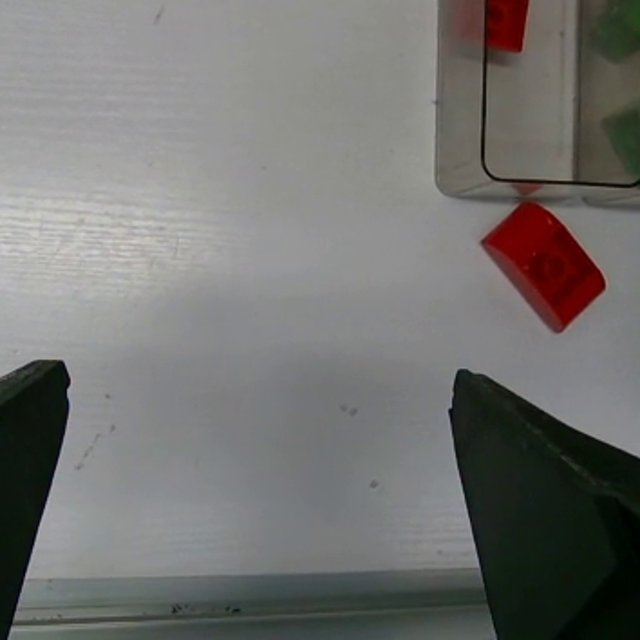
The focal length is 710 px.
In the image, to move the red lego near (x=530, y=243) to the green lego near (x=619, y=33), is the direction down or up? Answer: Up
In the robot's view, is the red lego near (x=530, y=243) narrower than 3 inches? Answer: Yes
